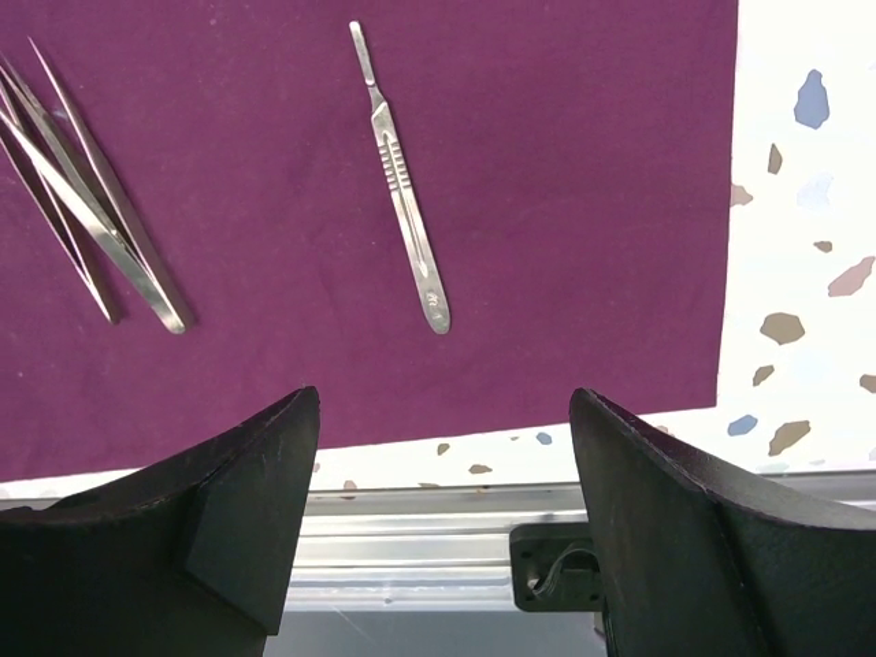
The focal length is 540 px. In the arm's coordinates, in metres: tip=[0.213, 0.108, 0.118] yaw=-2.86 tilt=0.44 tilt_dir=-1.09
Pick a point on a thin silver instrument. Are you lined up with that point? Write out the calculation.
Thin silver instrument: pixel (424, 267)
Where the gripper would land: (468, 272)
Gap right in the image ≈ -0.020 m
Gap up in the image ≈ 0.003 m
Image right, in the arm's axes = (cos(yaw), sin(yaw)) = (cos(-2.86), sin(-2.86)) = (-0.961, -0.278)
Image up, in the arm's axes = (-sin(yaw), cos(yaw)) = (0.278, -0.961)
Move = gap right × image right + gap up × image up = -0.020 × (-0.961, -0.278) + 0.003 × (0.278, -0.961) = (0.020, 0.003) m
New position = tip + move = (0.213, 0.108) + (0.020, 0.003) = (0.233, 0.111) m
Distance to move = √(0.020² + 0.003²) = 0.02022 m
Lined up (within 0.02 m)? 0.02022 ≥ 0.02, so no
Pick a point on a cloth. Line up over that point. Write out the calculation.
Cloth: pixel (564, 123)
Where the gripper would land: (468, 272)
Gap right in the image ≈ 0.038 m
Gap up in the image ≈ 0.065 m
Image right, in the arm's axes = (cos(yaw), sin(yaw)) = (cos(-2.86), sin(-2.86)) = (-0.961, -0.278)
Image up, in the arm's axes = (-sin(yaw), cos(yaw)) = (0.278, -0.961)
Move = gap right × image right + gap up × image up = 0.038 × (-0.961, -0.278) + 0.065 × (0.278, -0.961) = (-0.018, -0.073) m
New position = tip + move = (0.213, 0.108) + (-0.018, -0.073) = (0.195, 0.035) m
Distance to move = √((-0.018)² + (-0.073)²) = 0.075 m
Already lined up (within 0.02 m)? 0.075 ≥ 0.02, so no
